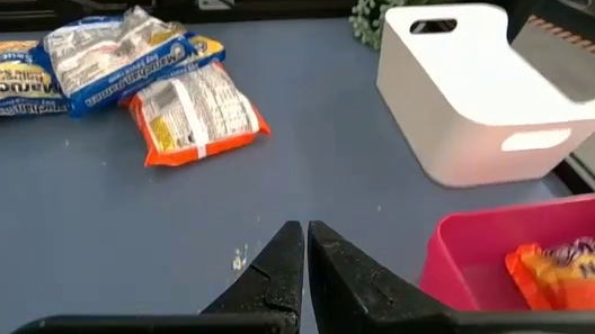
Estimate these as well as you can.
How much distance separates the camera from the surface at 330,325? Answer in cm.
7.9 cm
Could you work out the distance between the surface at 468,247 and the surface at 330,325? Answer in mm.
211 mm
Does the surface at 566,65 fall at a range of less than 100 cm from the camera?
no
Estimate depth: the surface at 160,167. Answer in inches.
13.0 in
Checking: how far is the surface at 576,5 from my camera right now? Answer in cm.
309.9 cm
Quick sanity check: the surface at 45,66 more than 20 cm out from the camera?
yes
